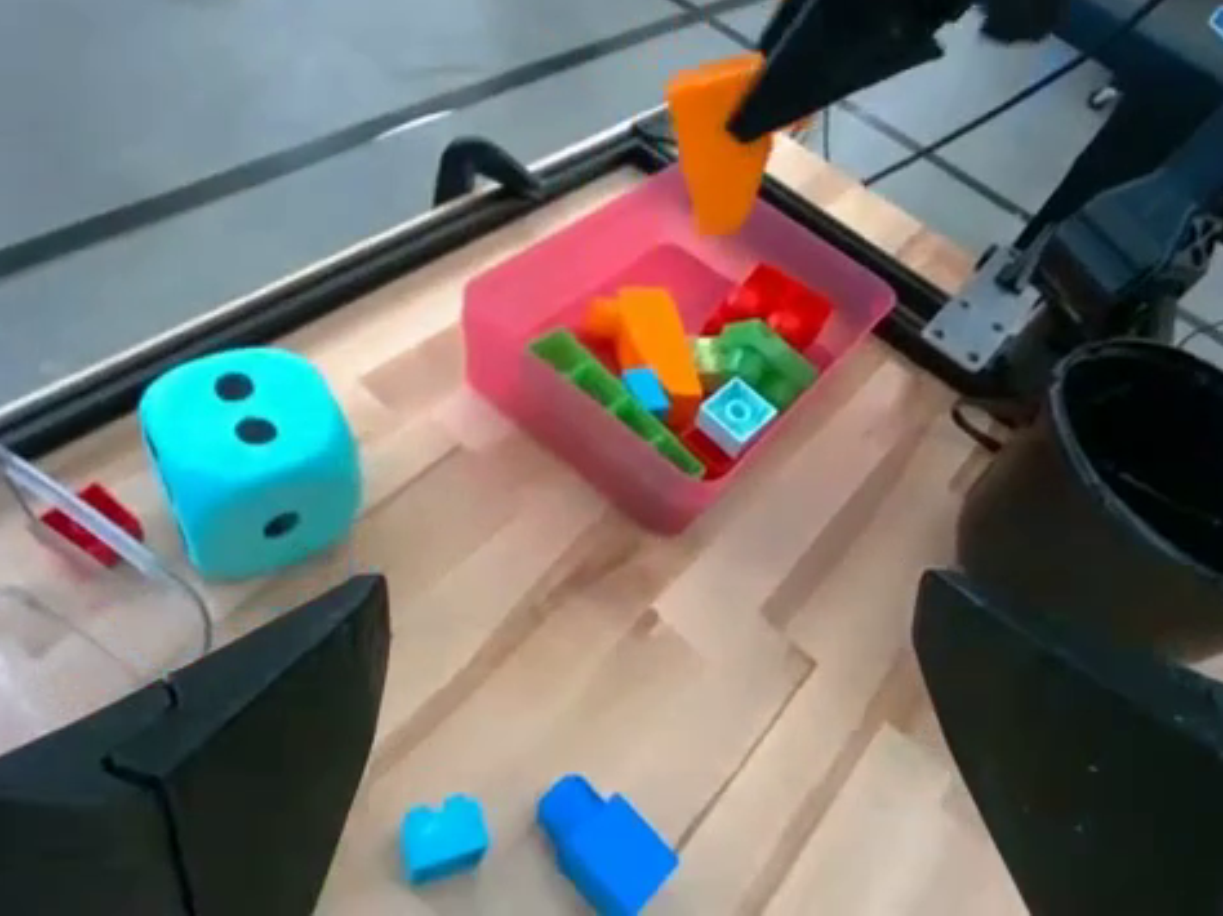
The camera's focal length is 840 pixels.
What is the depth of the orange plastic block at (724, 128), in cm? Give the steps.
Actual span ≈ 6.4 cm
Opposite edges: (710, 62), (745, 218)
Apparent span = √((745 − 710)² + (218 − 62)²) = 160 px
Distance from the camera = focal length × actual span / apparent span = 840 × 6.4 / 160 = 33.6 cm
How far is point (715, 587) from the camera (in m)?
0.470
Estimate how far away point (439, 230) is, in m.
0.585
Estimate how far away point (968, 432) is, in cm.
59.5
